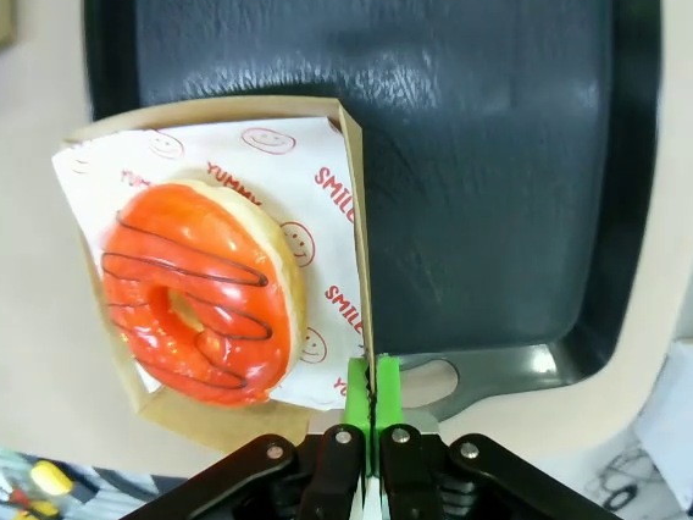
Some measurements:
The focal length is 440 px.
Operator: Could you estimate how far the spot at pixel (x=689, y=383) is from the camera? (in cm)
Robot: about 125.4 centimetres
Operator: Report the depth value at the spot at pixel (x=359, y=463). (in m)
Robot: about 0.092 metres
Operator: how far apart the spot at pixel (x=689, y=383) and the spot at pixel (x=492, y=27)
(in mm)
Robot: about 1712 millimetres
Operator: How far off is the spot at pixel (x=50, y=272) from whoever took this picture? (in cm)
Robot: about 24.5 centimetres
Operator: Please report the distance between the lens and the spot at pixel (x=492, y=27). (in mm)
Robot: about 190 millimetres
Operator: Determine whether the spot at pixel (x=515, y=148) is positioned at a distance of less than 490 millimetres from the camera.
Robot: yep
